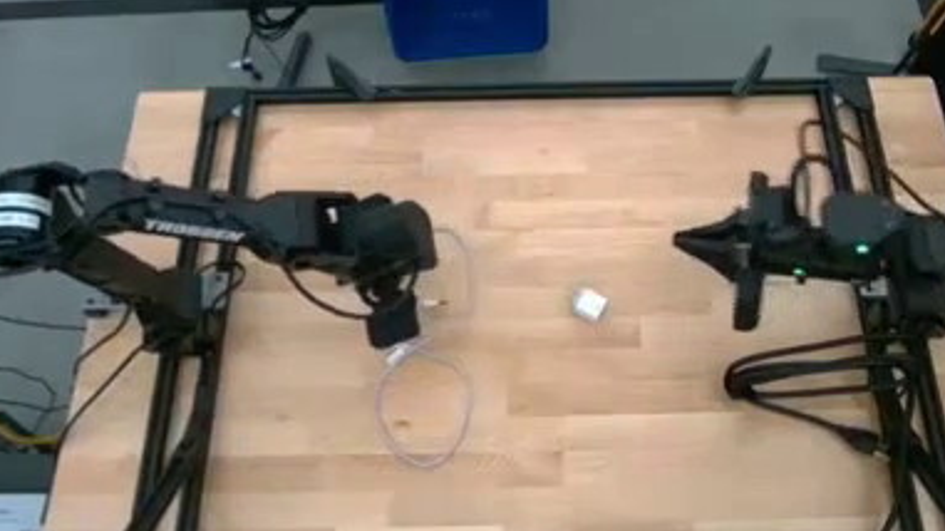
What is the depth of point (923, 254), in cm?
80.2
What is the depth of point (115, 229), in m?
0.701
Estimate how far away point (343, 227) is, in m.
0.833
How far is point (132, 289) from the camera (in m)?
0.831
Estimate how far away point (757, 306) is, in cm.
80.1
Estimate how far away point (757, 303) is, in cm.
80.0
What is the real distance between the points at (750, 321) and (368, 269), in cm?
42.2
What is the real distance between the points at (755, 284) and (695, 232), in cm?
10.2
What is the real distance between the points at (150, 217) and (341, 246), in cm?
18.9
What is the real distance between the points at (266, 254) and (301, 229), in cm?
4.3
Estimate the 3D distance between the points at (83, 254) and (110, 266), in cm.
4.2
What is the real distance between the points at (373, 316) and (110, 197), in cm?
33.8
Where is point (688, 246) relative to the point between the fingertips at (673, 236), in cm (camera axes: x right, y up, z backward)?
1.5, -1.1, 0.8
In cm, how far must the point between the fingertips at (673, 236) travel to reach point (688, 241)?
2.1
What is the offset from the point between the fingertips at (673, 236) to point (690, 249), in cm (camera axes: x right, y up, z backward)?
1.8, -1.4, 0.7
